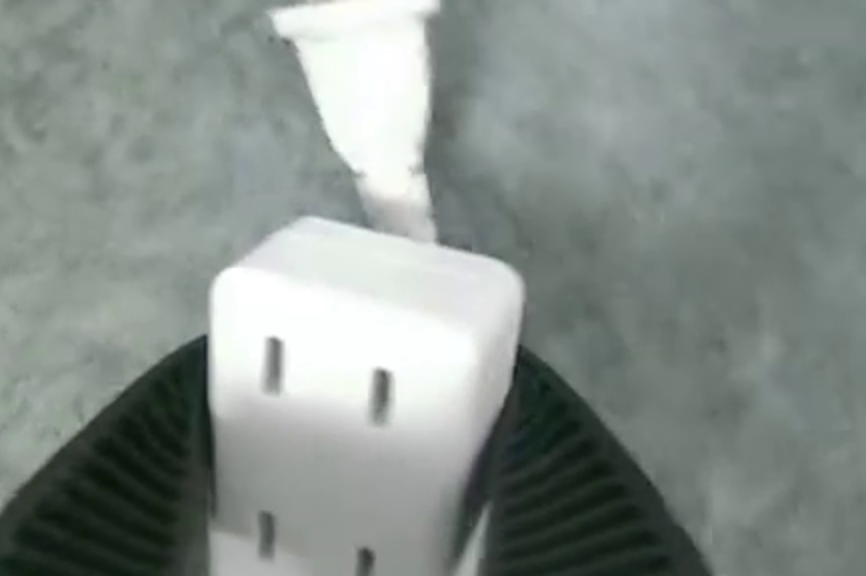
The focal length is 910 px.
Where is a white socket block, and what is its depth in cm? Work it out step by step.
Pixel: (361, 371)
Edges: (212, 427), (468, 475)
Size in the image = √((468 - 212)² + (475 - 427)²) = 260 px
Actual size ≈ 3.0 cm
Distance from the camera = focal length · actual size / size in the image = 910 · 3.0 / 260 = 10.5 cm
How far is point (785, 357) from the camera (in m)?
0.15
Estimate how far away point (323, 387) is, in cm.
10.0
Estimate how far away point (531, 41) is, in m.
0.14
